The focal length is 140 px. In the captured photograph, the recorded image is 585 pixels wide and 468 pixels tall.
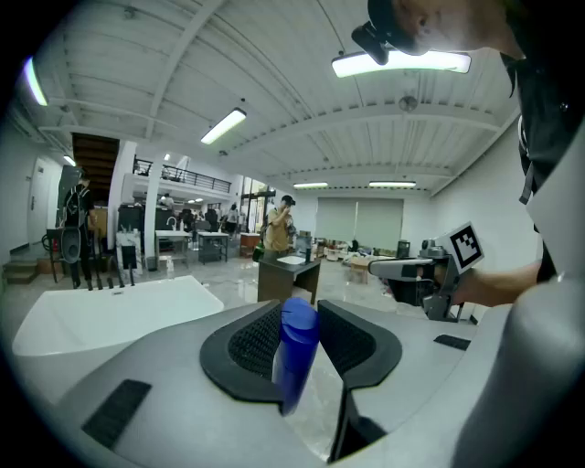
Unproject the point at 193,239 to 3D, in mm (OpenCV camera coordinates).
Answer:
(-3581, 222, 4153)

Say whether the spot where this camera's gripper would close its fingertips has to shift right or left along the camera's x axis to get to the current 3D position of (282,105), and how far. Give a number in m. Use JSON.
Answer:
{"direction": "left", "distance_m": 0.200}

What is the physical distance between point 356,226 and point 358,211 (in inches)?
23.71

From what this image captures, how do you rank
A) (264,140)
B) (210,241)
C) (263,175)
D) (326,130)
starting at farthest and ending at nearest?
(263,175)
(210,241)
(264,140)
(326,130)

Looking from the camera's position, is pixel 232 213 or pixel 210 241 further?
pixel 232 213

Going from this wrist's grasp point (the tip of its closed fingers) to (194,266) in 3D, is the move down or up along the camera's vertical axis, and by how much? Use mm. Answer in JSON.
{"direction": "down", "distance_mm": 733}

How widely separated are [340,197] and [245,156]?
400.4 cm

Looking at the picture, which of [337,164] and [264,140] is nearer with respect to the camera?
[264,140]

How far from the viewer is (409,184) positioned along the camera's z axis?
8.835 feet

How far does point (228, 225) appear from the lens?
5.15 metres

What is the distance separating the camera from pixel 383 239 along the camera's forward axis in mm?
4844

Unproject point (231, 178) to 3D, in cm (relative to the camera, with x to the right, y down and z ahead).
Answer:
(-420.7, -351.0, 817.2)

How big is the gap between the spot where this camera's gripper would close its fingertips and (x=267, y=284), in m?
1.51

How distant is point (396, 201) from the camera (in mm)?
4502

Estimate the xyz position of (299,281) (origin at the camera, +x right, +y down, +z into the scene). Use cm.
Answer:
(4.4, 77.2, 213.2)

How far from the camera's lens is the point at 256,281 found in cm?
263.6

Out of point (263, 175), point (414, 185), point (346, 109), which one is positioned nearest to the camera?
point (346, 109)

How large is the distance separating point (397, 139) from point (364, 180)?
238.2 cm

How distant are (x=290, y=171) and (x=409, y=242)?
4.49m

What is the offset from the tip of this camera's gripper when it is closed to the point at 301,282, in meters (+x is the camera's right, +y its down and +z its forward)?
(0.065, 0.743, 2.003)

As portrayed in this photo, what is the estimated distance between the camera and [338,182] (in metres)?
4.74

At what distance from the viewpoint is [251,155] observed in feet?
10.31

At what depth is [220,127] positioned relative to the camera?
1606mm

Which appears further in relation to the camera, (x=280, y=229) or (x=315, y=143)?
(x=315, y=143)

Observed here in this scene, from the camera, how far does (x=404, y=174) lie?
263.9 centimetres

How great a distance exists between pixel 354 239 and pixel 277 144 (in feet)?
14.62

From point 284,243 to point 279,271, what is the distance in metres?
0.79
